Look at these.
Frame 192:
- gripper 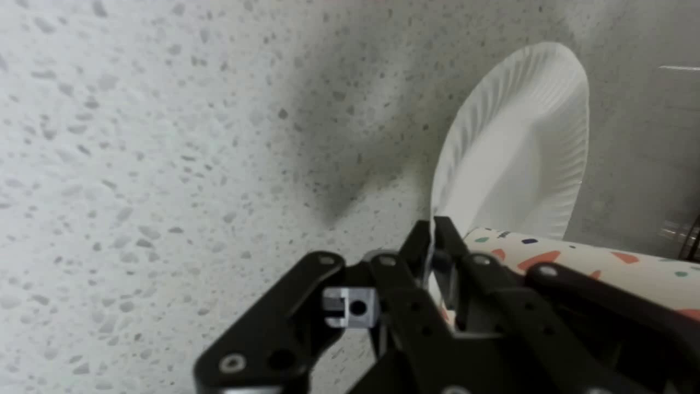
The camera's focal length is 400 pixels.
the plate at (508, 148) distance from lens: 0.24 metres
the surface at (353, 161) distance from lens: 0.16 metres
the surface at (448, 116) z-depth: 0.19 metres
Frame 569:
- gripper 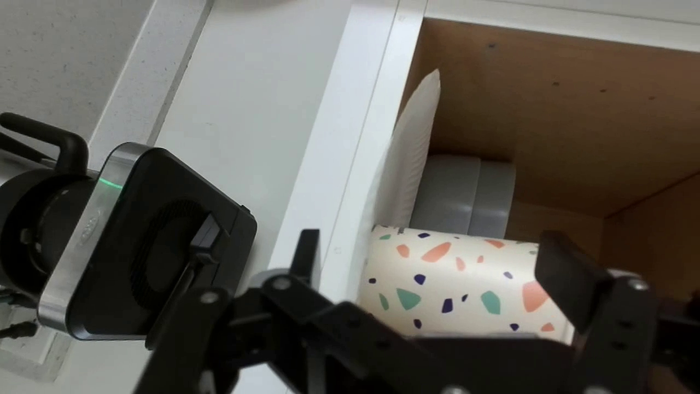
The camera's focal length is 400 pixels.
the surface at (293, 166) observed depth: 0.63 metres
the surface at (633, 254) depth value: 0.43 metres
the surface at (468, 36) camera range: 0.27 metres
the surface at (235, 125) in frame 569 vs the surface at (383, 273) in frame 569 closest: The surface at (383, 273) in frame 569
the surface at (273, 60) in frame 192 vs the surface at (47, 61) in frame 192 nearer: The surface at (47, 61) in frame 192
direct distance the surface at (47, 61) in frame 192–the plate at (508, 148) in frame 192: 0.22 metres
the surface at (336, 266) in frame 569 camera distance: 0.23 metres
